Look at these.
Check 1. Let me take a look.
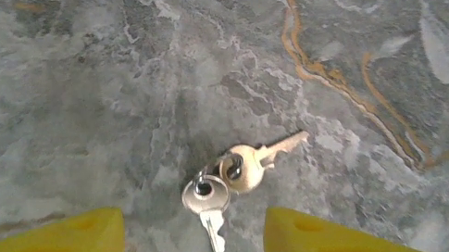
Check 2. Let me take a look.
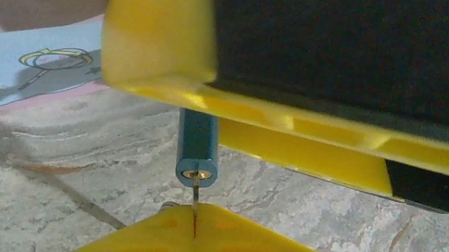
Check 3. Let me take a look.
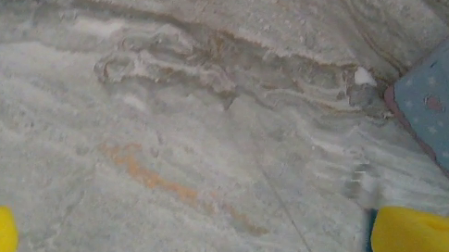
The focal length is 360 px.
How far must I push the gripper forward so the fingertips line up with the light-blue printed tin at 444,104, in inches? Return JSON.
{"result_in": 6.7}

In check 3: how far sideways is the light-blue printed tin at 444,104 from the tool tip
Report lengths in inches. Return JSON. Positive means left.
{"left_in": -7.3}

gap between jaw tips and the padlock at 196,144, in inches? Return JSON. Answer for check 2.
{"result_in": 0.9}

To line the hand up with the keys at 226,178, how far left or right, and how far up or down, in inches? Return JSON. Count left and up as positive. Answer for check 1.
{"left_in": -0.4, "up_in": 0.1}

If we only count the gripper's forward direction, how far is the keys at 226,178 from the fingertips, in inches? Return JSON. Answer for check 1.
{"result_in": 0.7}

